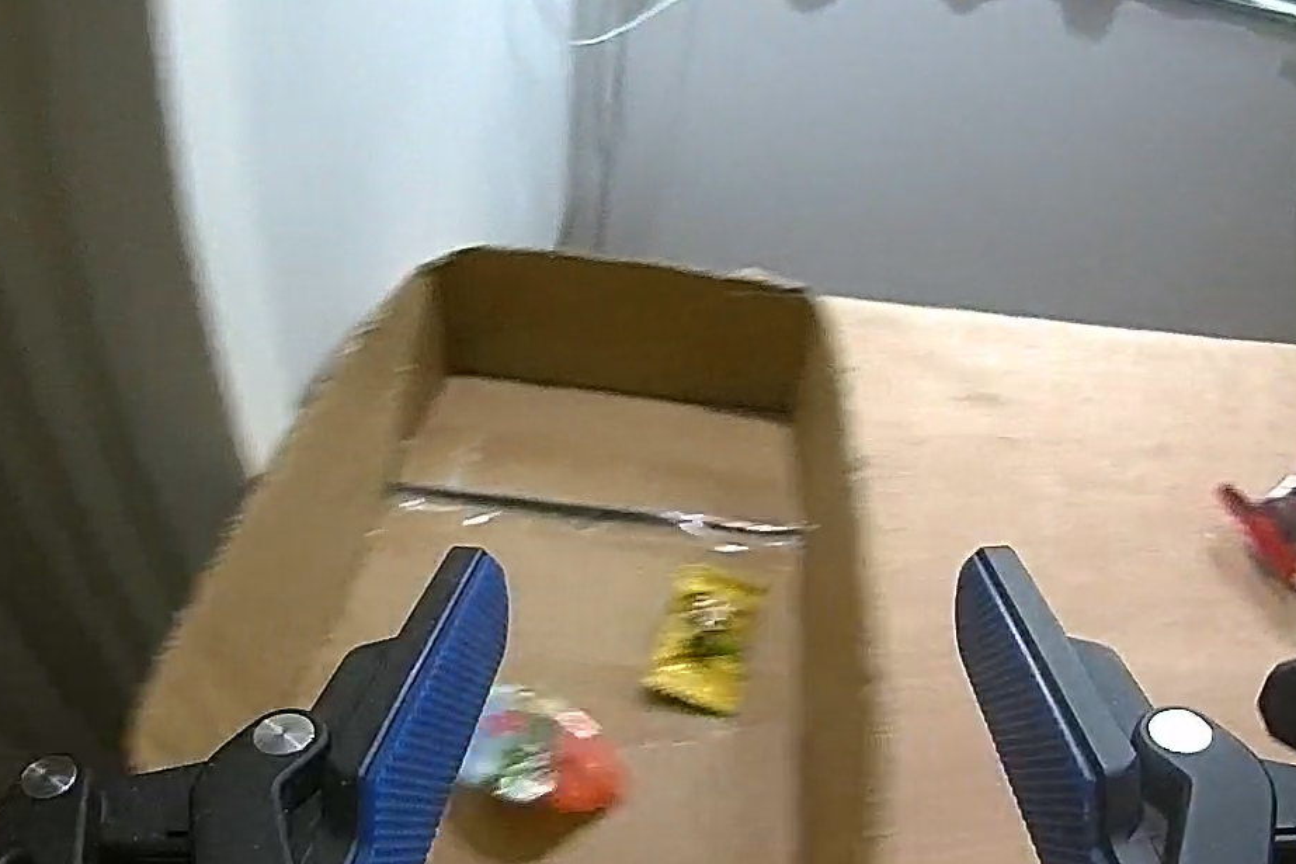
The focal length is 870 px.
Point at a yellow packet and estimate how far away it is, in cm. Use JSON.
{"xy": [697, 668], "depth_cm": 25.4}
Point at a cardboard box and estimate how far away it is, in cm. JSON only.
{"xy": [589, 420], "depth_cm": 35.6}
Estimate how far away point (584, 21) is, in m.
0.770
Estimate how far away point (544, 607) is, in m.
0.273
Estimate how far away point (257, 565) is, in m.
0.212
